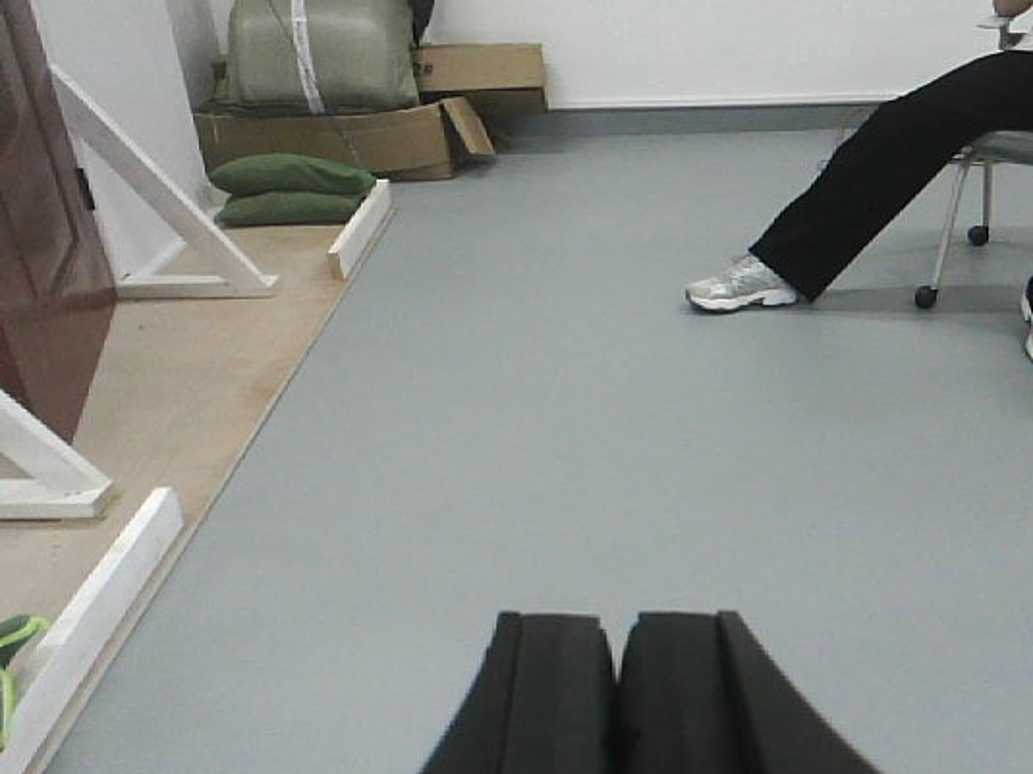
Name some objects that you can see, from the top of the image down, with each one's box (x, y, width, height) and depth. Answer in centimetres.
- cardboard box: [413, 42, 135, 74]; 344.8 cm
- white wooden bracket: [50, 66, 228, 233]; 245.3 cm
- cardboard box: [193, 97, 301, 83]; 330.4 cm
- green sandbag: [209, 152, 168, 43]; 289.0 cm
- green sandbag: [218, 191, 147, 35]; 291.5 cm
- white sneaker: [685, 255, 114, 58]; 235.8 cm
- white wooden bracket: [0, 392, 112, 127]; 165.8 cm

